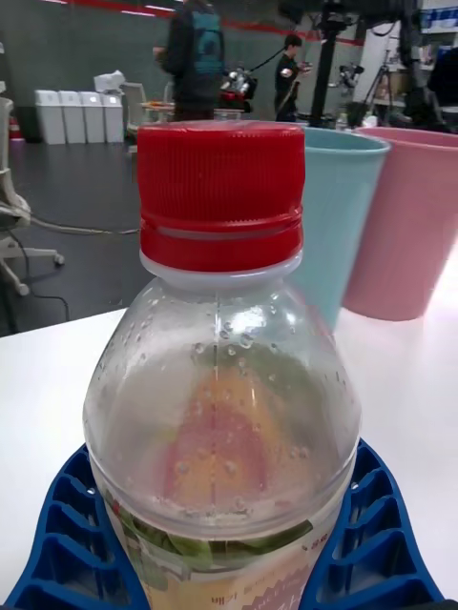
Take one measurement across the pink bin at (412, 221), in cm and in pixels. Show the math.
Physical span ≈ 26.6 cm
Edge pixels: (396, 321), (412, 131)
Apparent span = √((412 − 396)² + (321 − 131)²) = 191 px
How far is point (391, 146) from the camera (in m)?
0.41
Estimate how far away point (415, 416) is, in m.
0.35
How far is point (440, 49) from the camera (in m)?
6.20
